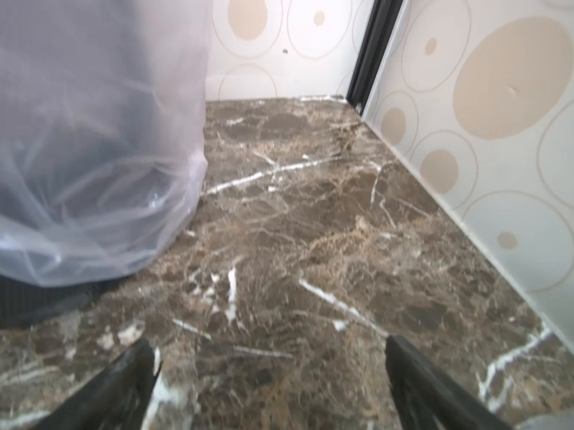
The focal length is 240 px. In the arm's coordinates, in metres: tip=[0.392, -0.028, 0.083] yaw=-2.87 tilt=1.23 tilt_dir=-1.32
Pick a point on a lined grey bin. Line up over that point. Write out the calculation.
Lined grey bin: at (19, 149)
Going straight down, the gripper lands at: (263, 389)
Gap right in the image ≈ -0.091 m
Gap up in the image ≈ 0.043 m
Image right, in the arm's axes = (cos(yaw), sin(yaw)) = (cos(-2.87), sin(-2.87)) = (-0.963, -0.268)
Image up, in the arm's axes = (-sin(yaw), cos(yaw)) = (0.268, -0.963)
Move = gap right · image right + gap up · image up = -0.091 · (-0.963, -0.268) + 0.043 · (0.268, -0.963) = (0.099, -0.017) m
New position = tip + move = (0.392, -0.028) + (0.099, -0.017) = (0.491, -0.045) m
Length of the move = √(0.099² + (-0.017)²) = 0.100 m
Lined up before moving (within 0.02 m)? 0.100 ≥ 0.02, so no
